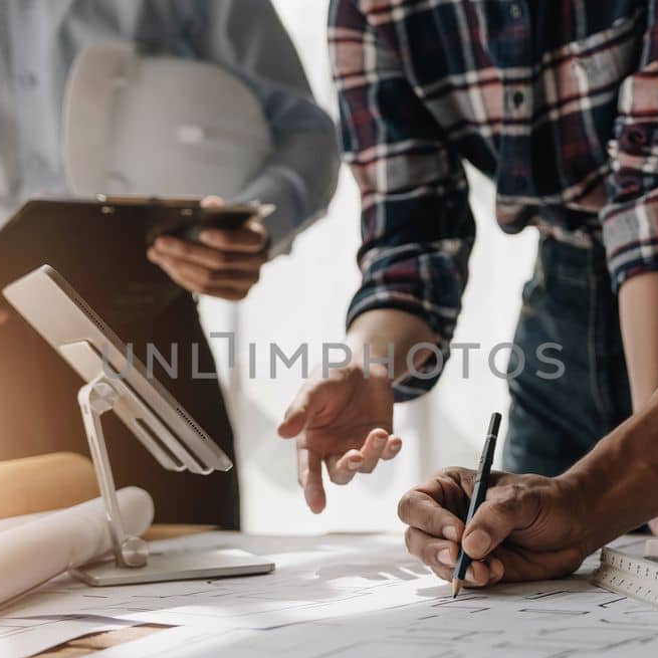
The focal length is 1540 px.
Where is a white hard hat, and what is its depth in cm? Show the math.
Position in the image: (160, 126)
Opposite edges: (64, 110), (272, 145)
Span in the image = √((272 − 64)² + (145 − 110)²) = 211 px
True span ≈ 27.3 cm
Depth = focal length × true span / span in the image = 1540 × 27.3 / 211 = 199.3 cm
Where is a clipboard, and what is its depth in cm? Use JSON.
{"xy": [98, 248], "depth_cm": 159.5}
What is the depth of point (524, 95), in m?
1.46
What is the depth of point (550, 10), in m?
1.46
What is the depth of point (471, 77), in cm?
147.8
